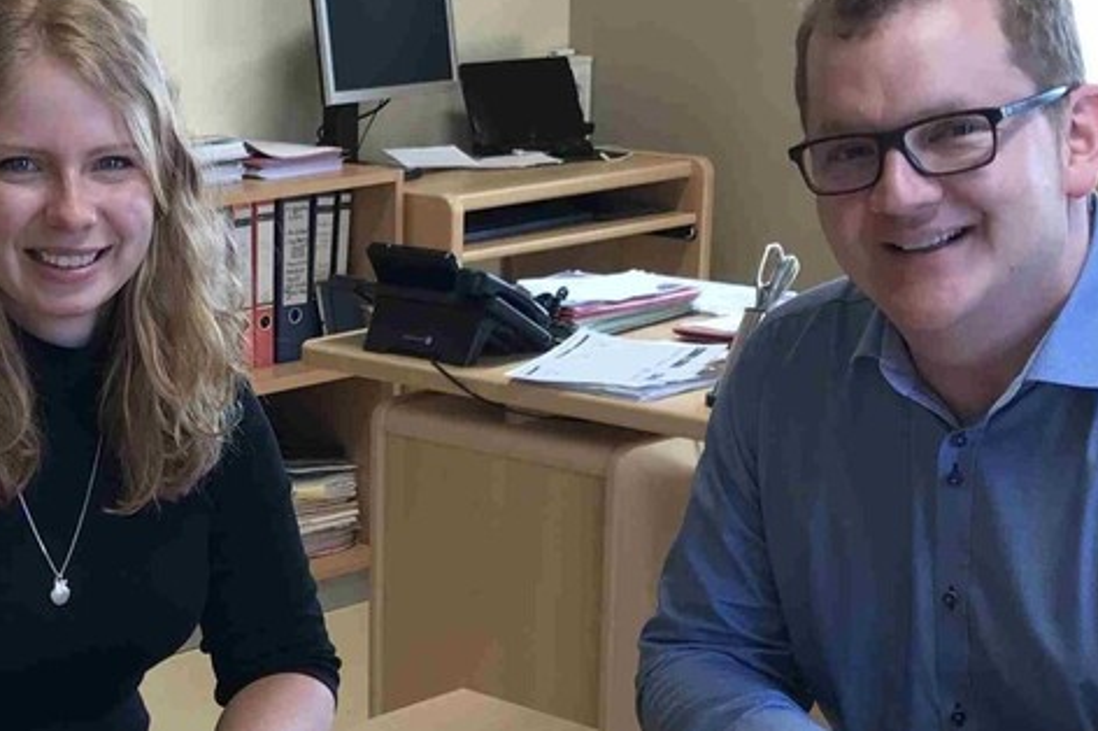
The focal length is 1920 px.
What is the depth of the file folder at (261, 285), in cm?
358.8
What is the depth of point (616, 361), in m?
2.36
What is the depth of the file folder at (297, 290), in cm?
364.1
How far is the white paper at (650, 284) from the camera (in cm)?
273.0
